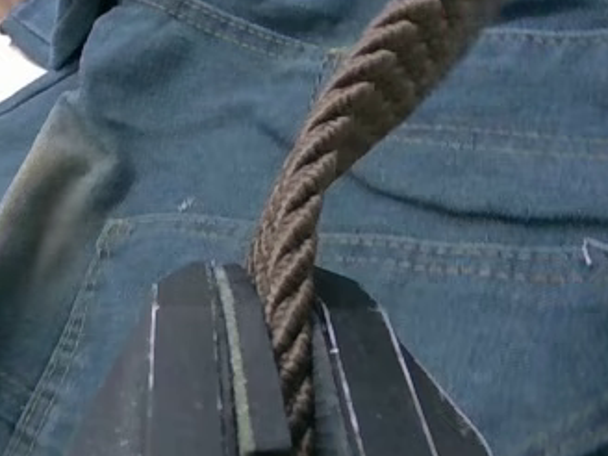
In the comparison between the point at x=579, y=262 and the point at x=197, y=291, the closer to the camera is the point at x=197, y=291.
The additional distance from the camera to the point at x=538, y=408, beyond the braided belt at x=351, y=97, is 0.105 m.
The distance between the lens and the point at x=21, y=386 is 0.244 m.
The photo places the point at x=380, y=228 at a depth of 0.244 m.
The camera is separated from the point at x=466, y=10 by 0.087 m.
The camera is separated from the point at x=23, y=356 by 0.250 m.
The estimated distance from the braided belt at x=351, y=97 to the point at x=579, y=262 is 0.144 m.
